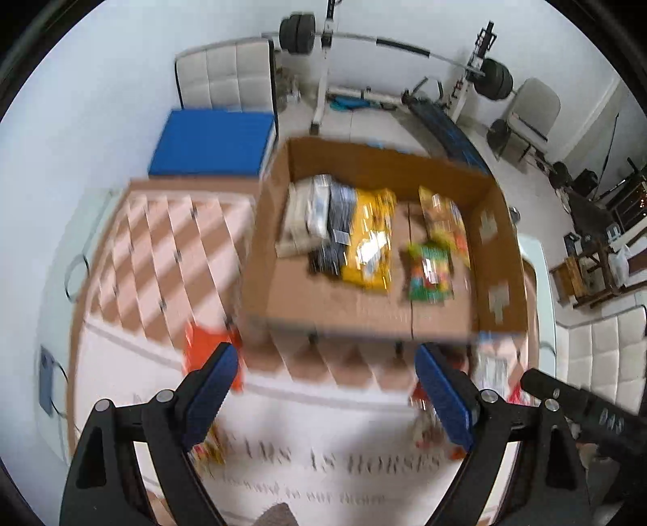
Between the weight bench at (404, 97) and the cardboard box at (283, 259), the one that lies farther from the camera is the weight bench.
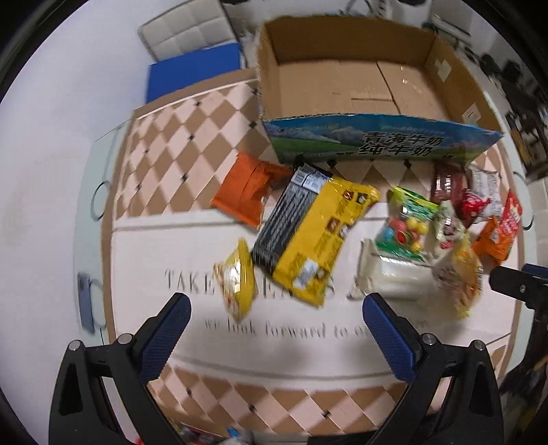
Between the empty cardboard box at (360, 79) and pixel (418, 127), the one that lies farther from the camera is the empty cardboard box at (360, 79).
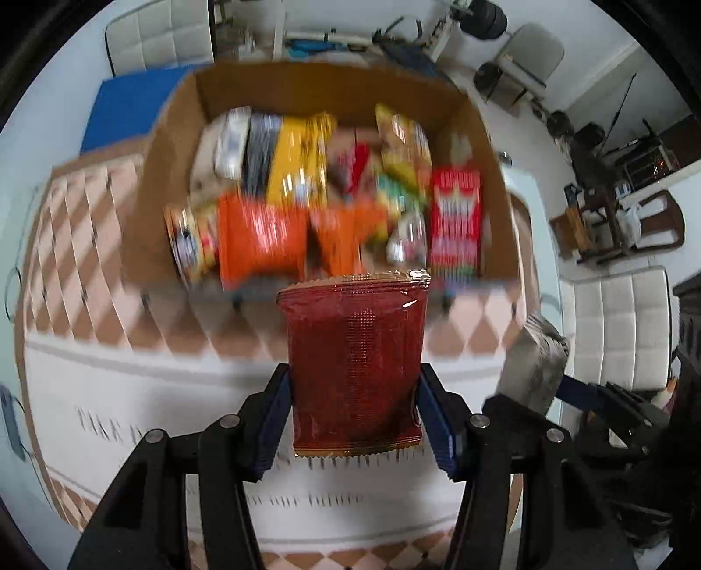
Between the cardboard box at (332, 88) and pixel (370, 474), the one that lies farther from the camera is pixel (370, 474).
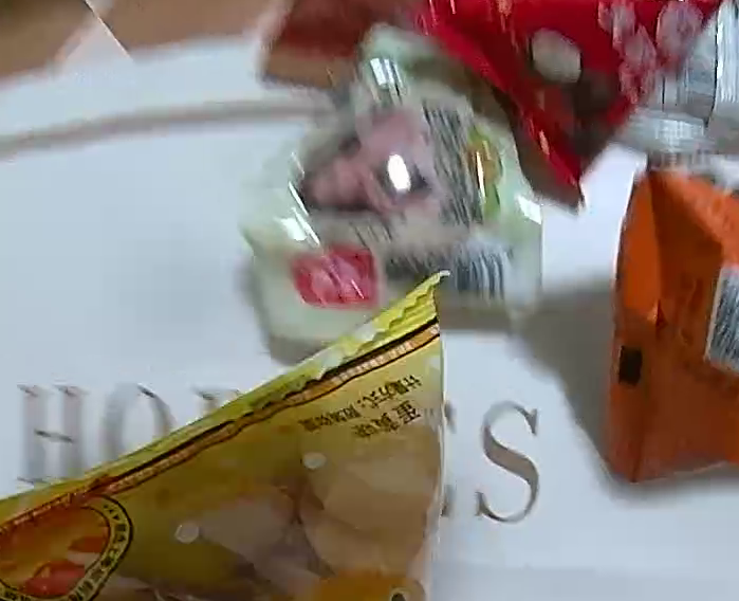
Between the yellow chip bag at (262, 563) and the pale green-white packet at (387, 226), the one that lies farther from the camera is the pale green-white packet.
